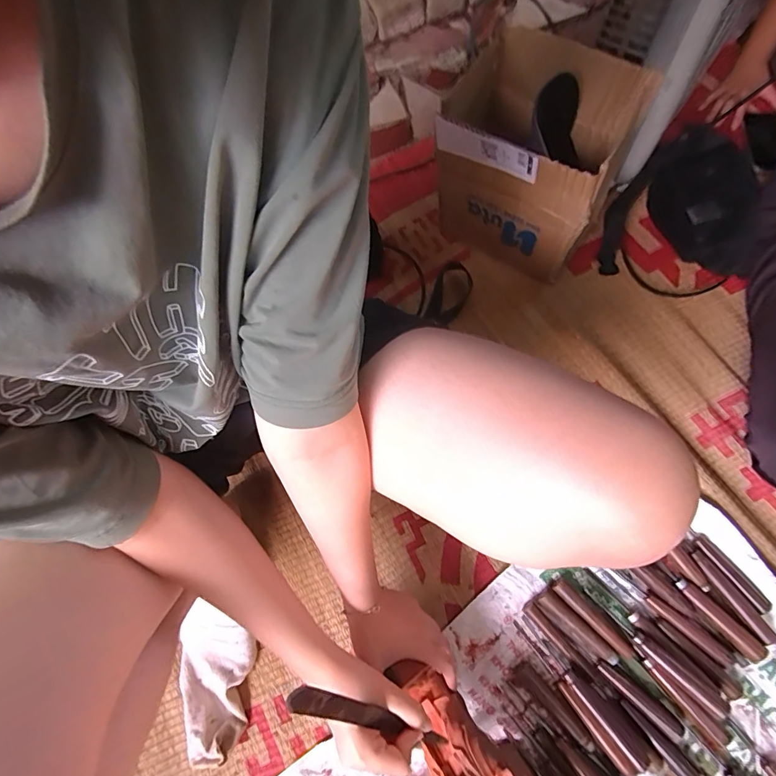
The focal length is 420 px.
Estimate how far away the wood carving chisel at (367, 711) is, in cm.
37.7
